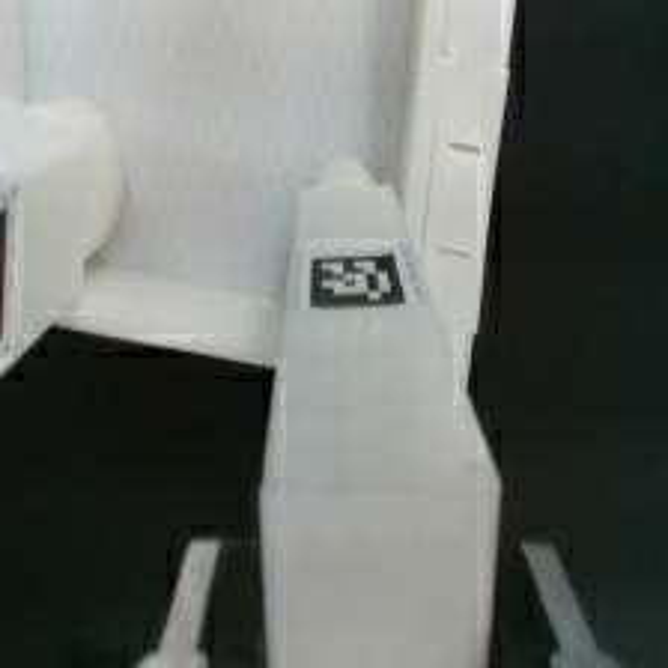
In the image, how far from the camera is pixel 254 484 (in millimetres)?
209

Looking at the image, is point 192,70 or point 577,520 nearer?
point 192,70

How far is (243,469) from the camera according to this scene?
20.8cm

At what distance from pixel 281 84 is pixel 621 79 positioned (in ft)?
0.420

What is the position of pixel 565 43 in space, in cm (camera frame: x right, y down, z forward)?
(8.4, -6.0, 17.5)

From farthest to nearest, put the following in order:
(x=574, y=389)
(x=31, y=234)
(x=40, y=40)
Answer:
(x=574, y=389)
(x=40, y=40)
(x=31, y=234)

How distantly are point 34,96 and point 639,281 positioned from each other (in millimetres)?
240

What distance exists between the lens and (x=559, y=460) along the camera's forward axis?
207 millimetres

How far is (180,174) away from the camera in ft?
0.600

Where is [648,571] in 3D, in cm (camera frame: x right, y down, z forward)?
(14.3, 6.3, 21.7)

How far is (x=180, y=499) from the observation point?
0.210m

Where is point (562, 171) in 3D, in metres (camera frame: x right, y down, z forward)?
(0.087, -0.034, 0.184)

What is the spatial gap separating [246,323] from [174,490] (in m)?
0.065

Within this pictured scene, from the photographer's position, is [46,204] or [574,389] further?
[574,389]

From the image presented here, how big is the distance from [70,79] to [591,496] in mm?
235

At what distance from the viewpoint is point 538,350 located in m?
0.197

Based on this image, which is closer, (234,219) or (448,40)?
(448,40)

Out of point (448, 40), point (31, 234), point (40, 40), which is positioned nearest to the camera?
point (31, 234)

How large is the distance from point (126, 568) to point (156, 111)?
4.65 inches

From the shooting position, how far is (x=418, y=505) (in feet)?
0.200

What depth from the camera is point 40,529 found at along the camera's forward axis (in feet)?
0.699

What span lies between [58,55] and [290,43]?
8.6 cm

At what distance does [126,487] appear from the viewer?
0.686ft
